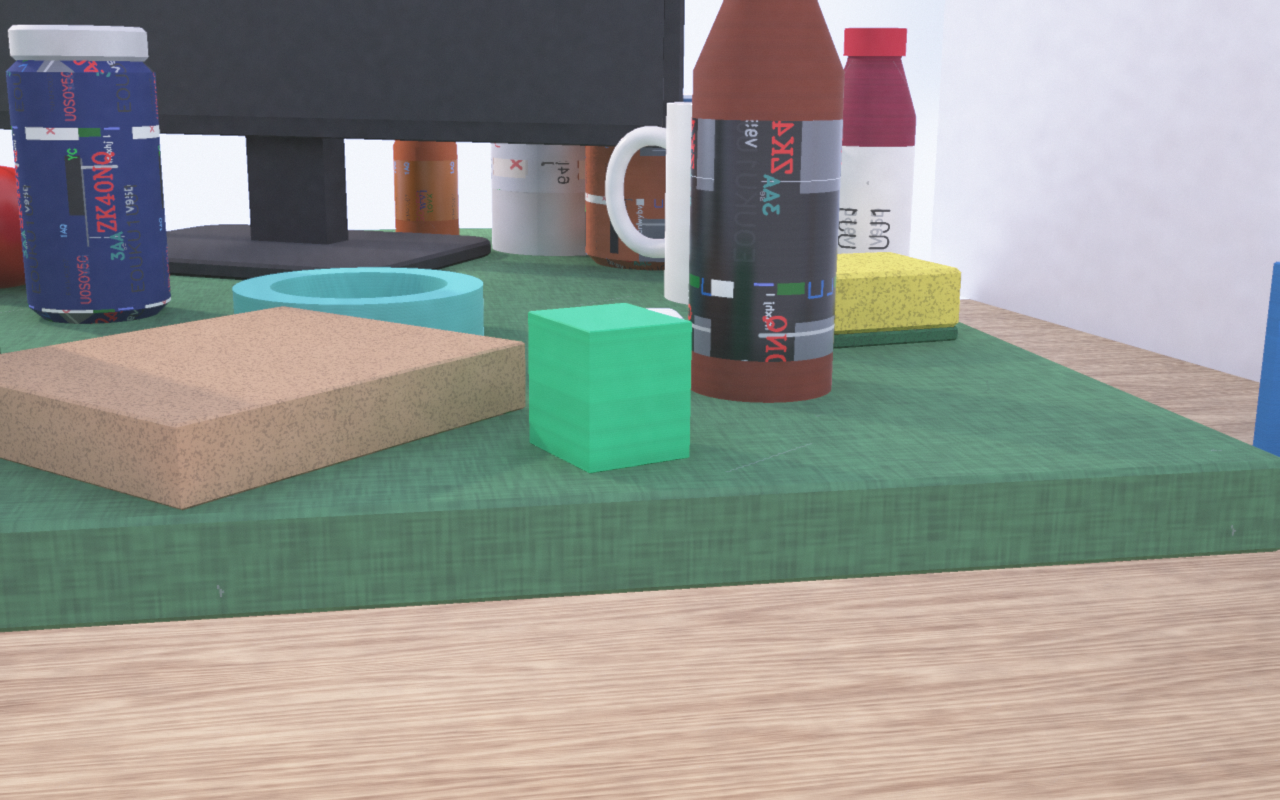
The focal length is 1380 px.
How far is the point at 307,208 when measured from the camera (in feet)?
2.790

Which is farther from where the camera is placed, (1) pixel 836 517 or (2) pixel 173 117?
(2) pixel 173 117

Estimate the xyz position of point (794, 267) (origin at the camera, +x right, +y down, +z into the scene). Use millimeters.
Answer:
(54, -47, 487)

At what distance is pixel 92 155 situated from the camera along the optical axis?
61.6 centimetres

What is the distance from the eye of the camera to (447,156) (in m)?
0.938

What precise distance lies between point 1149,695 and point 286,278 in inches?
69.32

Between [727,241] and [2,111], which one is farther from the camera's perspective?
[2,111]

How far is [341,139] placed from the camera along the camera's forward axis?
2.809 feet

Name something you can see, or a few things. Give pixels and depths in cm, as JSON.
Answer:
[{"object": "jar", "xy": [88, 173], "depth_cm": 61.7}, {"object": "box", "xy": [245, 399], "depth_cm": 39.2}]

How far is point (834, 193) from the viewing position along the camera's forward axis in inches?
19.40

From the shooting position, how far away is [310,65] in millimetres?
817

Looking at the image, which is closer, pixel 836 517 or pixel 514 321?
pixel 836 517

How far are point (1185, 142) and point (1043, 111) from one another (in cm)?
78.0

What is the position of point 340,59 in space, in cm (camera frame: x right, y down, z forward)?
(-17.5, -19.9, 81.0)

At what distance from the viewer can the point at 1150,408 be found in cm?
49.3

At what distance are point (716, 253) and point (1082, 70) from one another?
4.744 metres

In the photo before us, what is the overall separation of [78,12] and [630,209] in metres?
0.372

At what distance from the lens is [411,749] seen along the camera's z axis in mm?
1861
